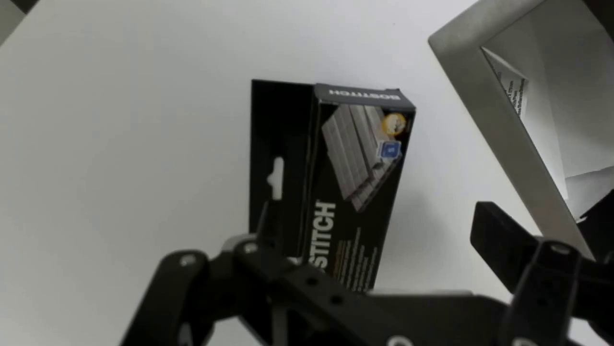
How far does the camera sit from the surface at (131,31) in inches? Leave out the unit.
6.1

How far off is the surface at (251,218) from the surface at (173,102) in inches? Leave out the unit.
3.0

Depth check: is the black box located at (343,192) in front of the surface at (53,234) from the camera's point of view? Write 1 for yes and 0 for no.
1

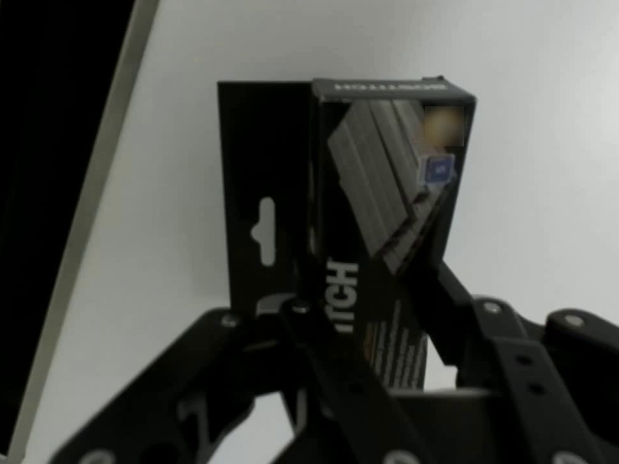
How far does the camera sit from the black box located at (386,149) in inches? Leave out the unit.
5.2

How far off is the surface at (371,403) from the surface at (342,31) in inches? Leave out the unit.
5.8

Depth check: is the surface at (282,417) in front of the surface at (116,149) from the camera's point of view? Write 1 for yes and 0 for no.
0

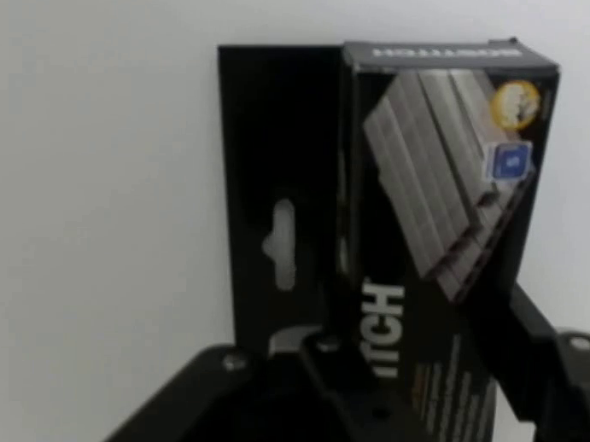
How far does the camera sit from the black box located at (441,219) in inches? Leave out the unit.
5.4

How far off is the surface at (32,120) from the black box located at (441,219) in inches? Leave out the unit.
4.2

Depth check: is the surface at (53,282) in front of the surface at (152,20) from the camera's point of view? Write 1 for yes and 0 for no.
0

